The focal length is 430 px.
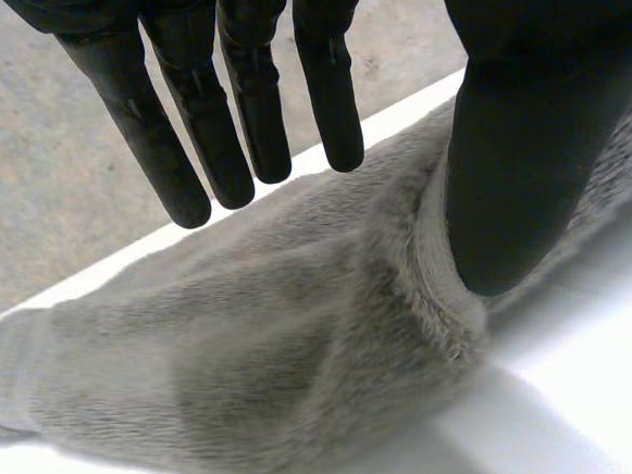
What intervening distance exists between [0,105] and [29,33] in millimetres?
92

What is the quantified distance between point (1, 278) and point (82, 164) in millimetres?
175

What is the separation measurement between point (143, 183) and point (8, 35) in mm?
216

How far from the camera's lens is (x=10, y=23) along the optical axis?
1.635 ft

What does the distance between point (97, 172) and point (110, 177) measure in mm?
17

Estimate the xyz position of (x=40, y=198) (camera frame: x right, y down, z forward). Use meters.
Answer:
(-0.347, -0.049, 0.539)

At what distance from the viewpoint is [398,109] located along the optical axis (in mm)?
664

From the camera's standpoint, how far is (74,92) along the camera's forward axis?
534 mm

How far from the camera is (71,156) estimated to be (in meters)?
0.544

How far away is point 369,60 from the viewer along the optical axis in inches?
26.89

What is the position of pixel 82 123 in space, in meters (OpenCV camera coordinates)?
(-0.295, -0.143, 0.543)

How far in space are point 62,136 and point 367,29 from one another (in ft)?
1.521

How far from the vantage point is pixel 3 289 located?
0.539 meters

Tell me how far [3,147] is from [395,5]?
23.21 inches

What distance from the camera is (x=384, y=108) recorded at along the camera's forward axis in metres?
0.707

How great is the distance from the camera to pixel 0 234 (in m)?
0.528

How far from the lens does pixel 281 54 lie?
62.8cm

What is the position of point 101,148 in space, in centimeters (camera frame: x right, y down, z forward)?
(-27.7, -11.5, 55.6)
